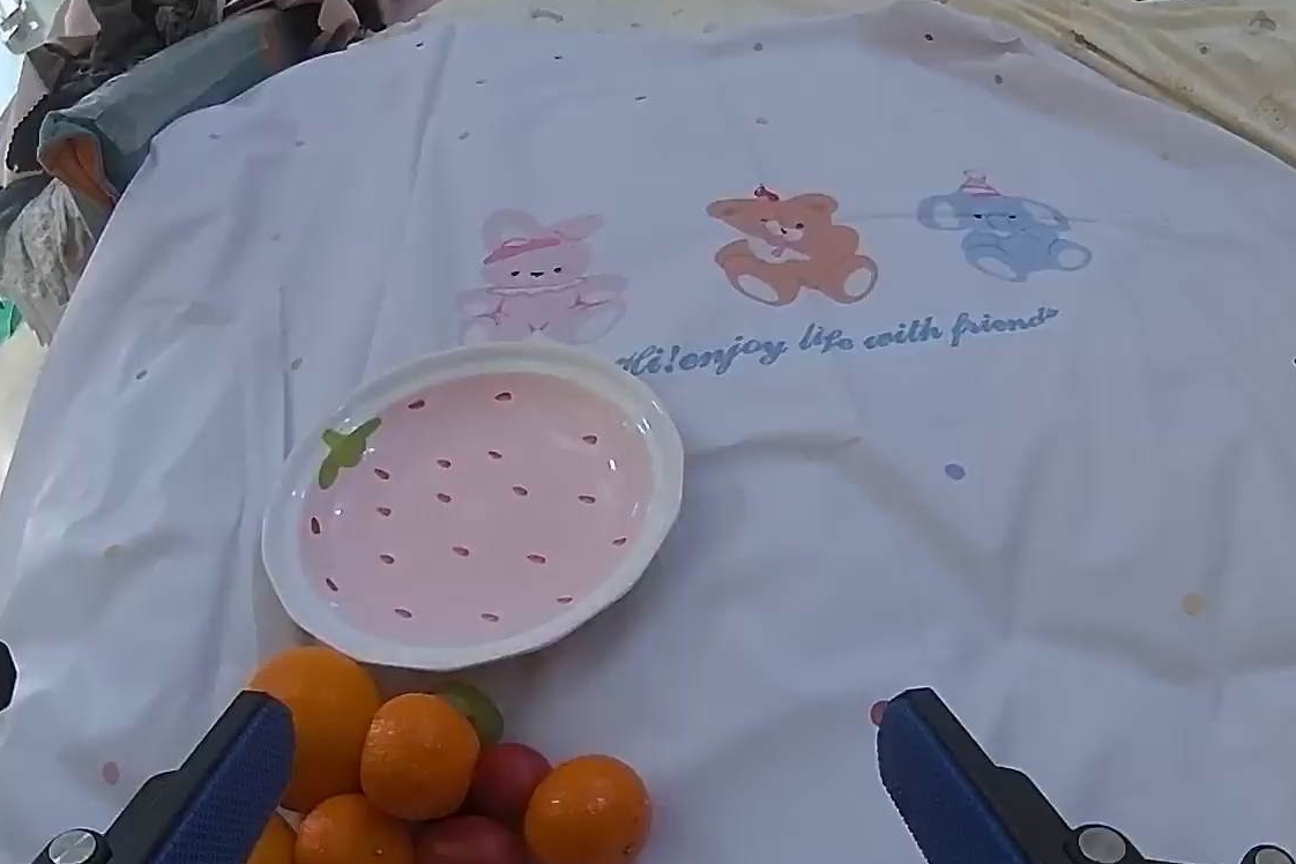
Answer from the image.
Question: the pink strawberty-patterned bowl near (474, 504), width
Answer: 19.8cm

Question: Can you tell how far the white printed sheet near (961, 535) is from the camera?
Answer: 28.0cm

